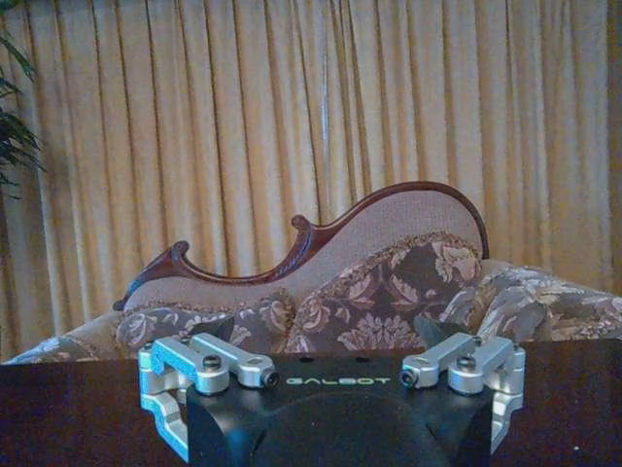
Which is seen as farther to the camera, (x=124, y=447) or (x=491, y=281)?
(x=491, y=281)

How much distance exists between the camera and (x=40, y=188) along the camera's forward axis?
2.31 meters

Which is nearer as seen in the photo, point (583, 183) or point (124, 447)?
point (124, 447)

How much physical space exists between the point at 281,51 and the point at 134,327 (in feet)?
5.42

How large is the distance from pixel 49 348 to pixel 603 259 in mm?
2682

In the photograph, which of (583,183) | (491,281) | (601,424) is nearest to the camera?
(601,424)

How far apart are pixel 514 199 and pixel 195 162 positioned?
1.86 metres

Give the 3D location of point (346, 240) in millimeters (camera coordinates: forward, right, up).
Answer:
(1656, 174, -19)

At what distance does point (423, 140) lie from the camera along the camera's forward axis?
2.17 m

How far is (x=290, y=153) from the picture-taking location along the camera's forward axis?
2.18 metres

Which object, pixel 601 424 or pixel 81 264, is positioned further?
pixel 81 264

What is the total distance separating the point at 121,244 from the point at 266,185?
0.97 m

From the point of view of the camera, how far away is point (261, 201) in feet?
7.32

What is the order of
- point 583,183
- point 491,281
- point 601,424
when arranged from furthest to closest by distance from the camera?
1. point 583,183
2. point 491,281
3. point 601,424

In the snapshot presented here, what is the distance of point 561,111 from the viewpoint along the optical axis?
2.09m

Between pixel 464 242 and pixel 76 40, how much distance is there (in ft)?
7.95

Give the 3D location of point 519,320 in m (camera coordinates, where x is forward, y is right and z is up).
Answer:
(0.832, 0.469, -0.185)

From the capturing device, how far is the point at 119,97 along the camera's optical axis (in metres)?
2.23

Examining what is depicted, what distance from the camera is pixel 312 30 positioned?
2135 millimetres

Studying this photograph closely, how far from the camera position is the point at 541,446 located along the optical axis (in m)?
0.30

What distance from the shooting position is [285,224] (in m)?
2.22

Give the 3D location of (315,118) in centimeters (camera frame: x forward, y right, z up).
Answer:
(216.1, 5.1, 67.2)

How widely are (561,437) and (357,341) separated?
1.07m
